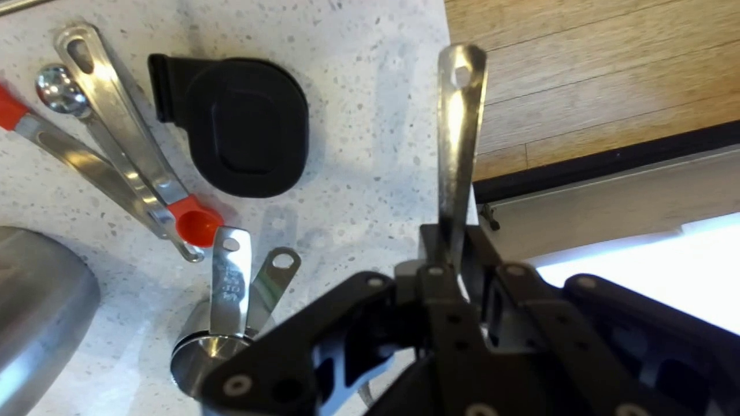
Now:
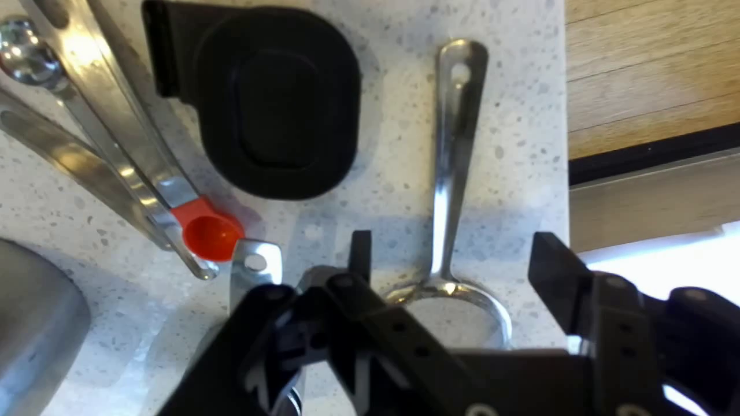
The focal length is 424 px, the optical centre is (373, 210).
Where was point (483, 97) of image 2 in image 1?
[400, 120]
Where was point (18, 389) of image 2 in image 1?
[49, 344]
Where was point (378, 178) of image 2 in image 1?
[326, 181]
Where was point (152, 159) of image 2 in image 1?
[153, 167]
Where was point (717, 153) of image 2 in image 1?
[681, 158]
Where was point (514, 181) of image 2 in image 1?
[431, 182]
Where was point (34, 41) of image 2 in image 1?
[67, 82]
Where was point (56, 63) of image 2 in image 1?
[83, 98]
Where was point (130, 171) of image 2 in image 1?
[135, 175]
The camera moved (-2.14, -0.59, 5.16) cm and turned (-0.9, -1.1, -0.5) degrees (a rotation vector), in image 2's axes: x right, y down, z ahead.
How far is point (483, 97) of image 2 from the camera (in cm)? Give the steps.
Match in image 1: (400, 120)
Lens distortion: small
Corrected for the turn = (400, 120) rotated by (0.9, 1.1, 0.5) degrees = (409, 113)
Shift in x = 409 − 483 = -74 px
Pixels from centre = 409 − 373 = 36 px
Depth = (focal length × move right − pixels from centre × move ahead) ÷ shift = (424 × (-2.14) − 36 × 5.16) ÷ (-74) = (-907.36 − 185.76) ÷ (-74) = -1093.12 ÷ (-74) = 14.8 cm
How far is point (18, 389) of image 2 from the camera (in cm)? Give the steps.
Match in image 1: (49, 344)
Lens distortion: small
Corrected for the turn = (49, 344) rotated by (0.9, 1.1, 0.5) degrees = (62, 332)
Shift in y = 332 − 389 = -57 px
Pixels from centre = 332 − 210 = 122 px
Depth = (focal length × move down − pixels from centre × move ahead) ÷ shift = (424 × (-0.59) − 122 × 5.16) ÷ (-57) = (-250.16 − 629.52) ÷ (-57) = -879.68 ÷ (-57) = 15.4 cm
